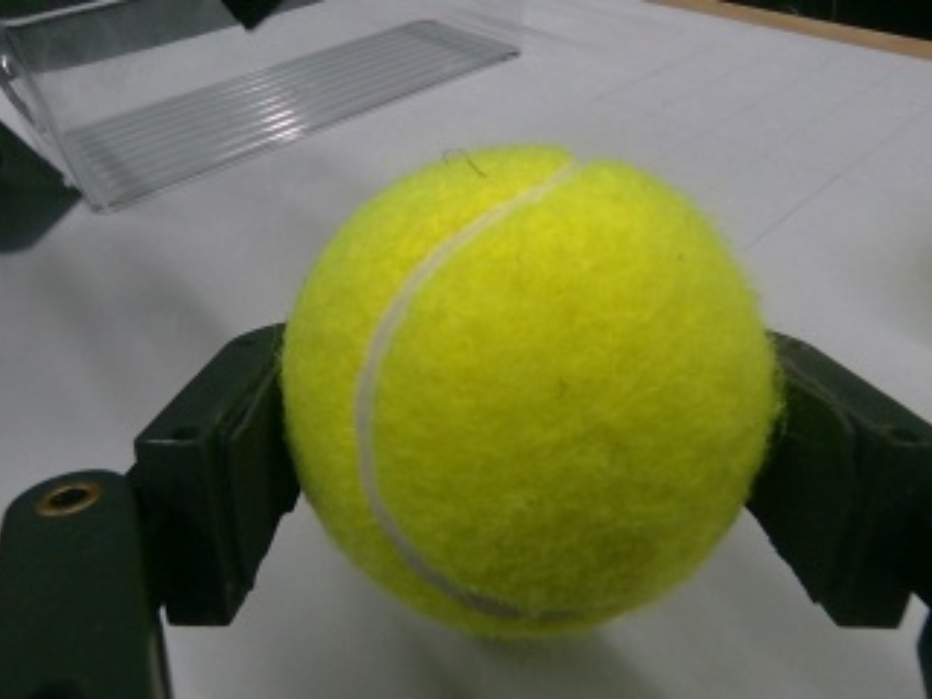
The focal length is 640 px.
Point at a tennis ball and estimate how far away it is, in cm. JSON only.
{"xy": [531, 368], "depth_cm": 5.2}
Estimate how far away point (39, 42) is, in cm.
21.8
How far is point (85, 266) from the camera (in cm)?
22.6
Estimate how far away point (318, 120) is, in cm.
30.1
